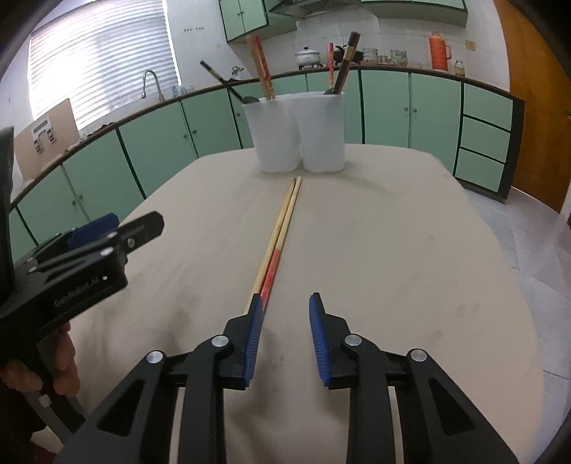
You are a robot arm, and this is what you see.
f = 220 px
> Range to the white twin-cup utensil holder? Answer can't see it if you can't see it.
0.305 m.
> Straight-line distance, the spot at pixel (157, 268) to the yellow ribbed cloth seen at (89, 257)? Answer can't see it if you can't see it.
can't see it
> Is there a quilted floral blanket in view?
No.
